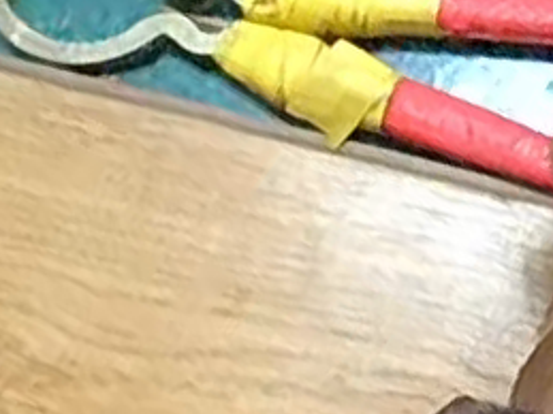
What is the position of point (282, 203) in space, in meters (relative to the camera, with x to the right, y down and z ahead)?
(0.002, -0.001, 0.289)

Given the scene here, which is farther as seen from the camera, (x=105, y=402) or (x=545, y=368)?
(x=105, y=402)

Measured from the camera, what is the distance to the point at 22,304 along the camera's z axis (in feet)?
0.966

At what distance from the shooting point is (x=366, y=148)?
297 mm

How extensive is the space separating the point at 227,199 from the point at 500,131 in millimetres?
65

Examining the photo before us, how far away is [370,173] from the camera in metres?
0.289

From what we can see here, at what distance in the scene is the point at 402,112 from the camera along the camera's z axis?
0.292m

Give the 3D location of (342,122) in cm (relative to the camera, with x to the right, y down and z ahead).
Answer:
(1.6, -2.0, 29.5)

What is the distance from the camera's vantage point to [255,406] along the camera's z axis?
281 millimetres

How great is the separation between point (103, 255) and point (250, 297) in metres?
0.035

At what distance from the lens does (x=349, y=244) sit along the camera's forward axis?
0.933 ft

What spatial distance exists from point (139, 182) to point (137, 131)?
1.2 cm

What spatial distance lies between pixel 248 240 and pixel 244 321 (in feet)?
0.060

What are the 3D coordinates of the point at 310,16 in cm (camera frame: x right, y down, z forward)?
(0.8, -4.6, 29.9)

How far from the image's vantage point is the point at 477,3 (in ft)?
0.964

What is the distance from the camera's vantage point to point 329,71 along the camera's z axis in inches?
11.61

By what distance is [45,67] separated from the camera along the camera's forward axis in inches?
12.29

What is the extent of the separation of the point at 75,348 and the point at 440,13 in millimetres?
113

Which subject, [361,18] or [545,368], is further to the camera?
[361,18]

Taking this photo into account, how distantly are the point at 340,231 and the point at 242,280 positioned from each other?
24 mm
